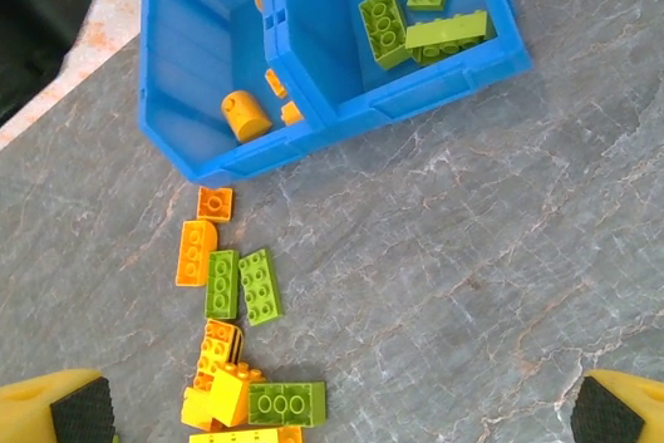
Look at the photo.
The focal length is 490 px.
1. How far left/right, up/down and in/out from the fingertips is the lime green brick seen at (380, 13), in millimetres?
right: 35 millimeters, up: 37 millimeters, forward: 390 millimeters
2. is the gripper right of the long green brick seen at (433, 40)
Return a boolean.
false
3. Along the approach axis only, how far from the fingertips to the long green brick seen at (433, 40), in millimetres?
about 322 millimeters
